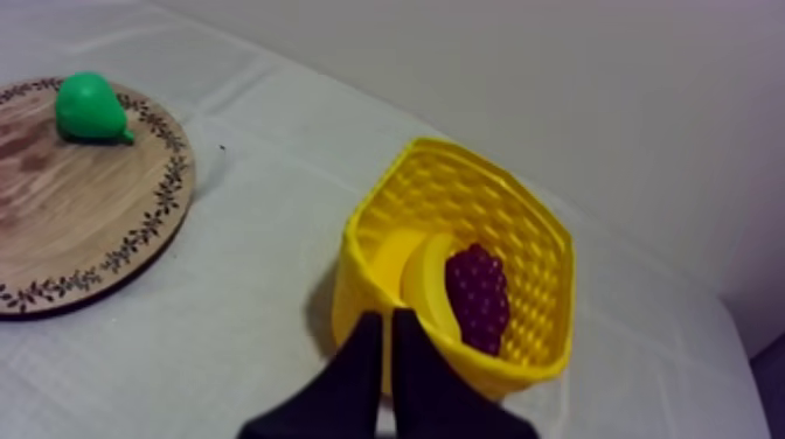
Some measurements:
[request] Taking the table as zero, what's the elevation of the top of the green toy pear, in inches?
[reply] 2.1
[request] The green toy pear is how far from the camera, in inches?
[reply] 13.0
